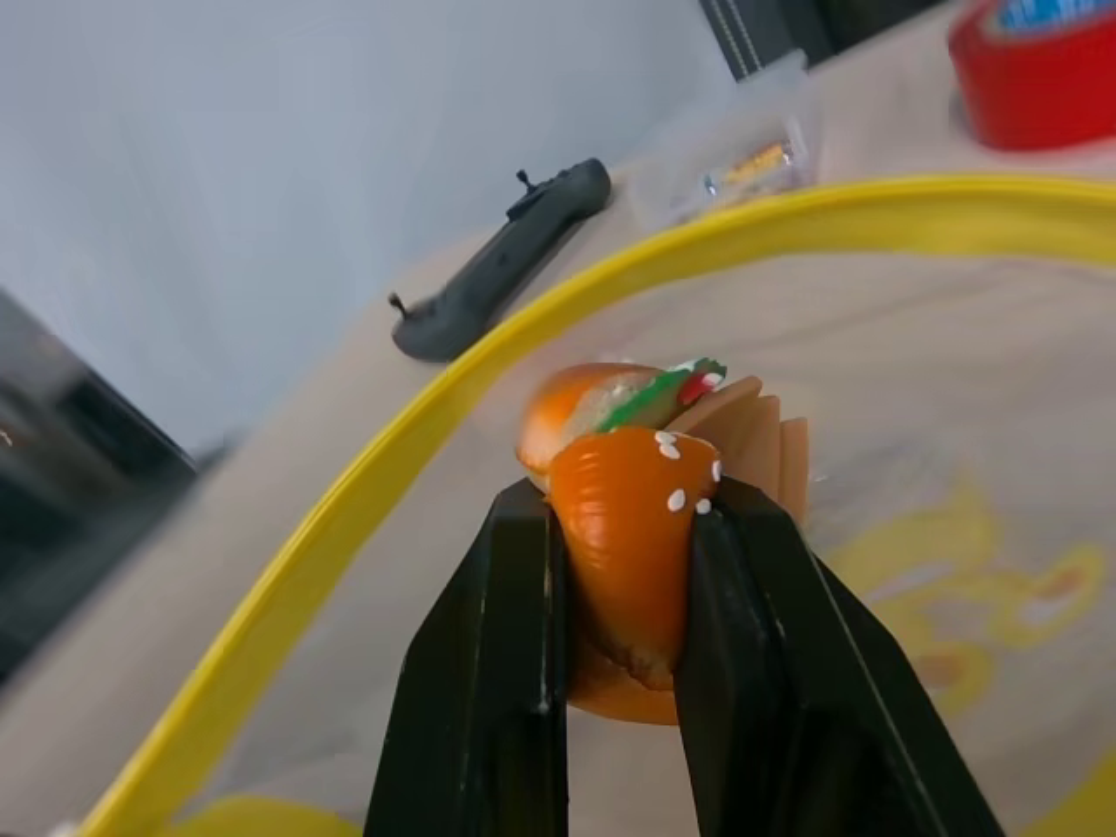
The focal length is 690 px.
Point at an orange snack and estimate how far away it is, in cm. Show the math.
Location: (630, 487)
Edges: (590, 709), (642, 428)
Span in the image = sqrt((642 - 590)^2 + (709 - 428)^2) = 286 px
True span: about 3.3 cm
Distance from the camera = focal length * true span / span in the image = 690 * 3.3 / 286 = 8.0 cm
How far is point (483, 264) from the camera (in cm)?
49.0
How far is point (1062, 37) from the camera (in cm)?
24.6
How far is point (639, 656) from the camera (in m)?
0.074
